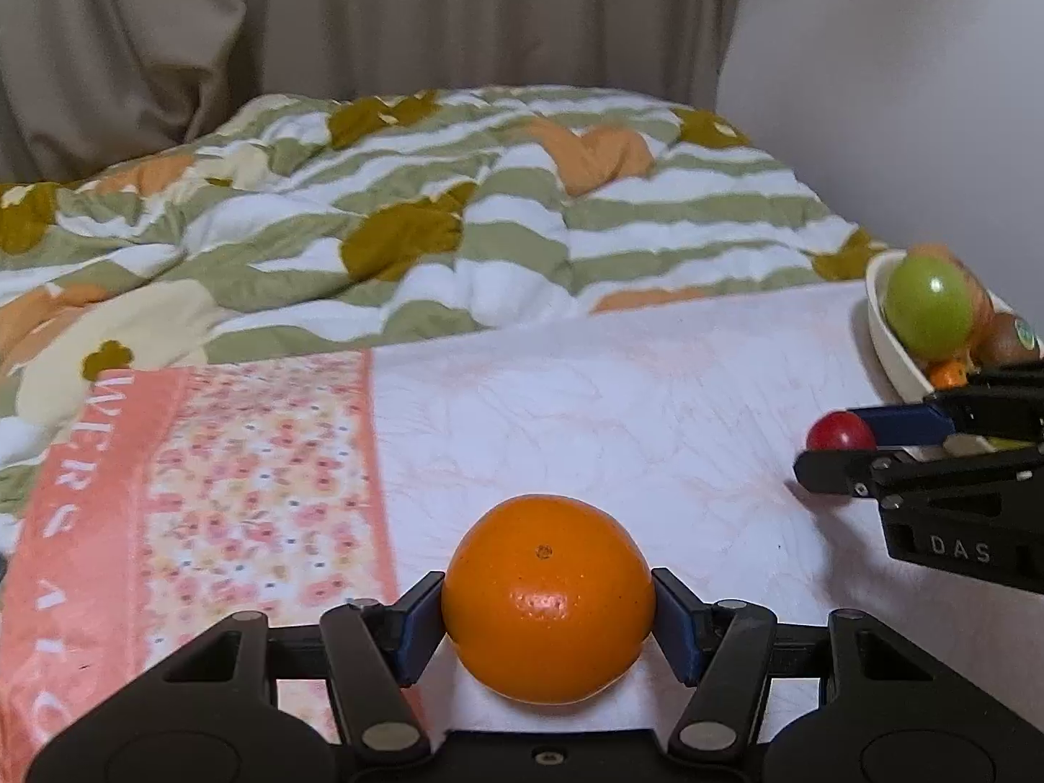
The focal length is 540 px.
> Distance of the green apple from the lens?
approx. 21.2 cm
> Would you mind estimating how wide the orange at x=547, y=590 is?
approx. 5.2 cm
> Camera-wise, the green-and-white striped quilt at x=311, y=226 or the small red fruit, which is closer?
the small red fruit
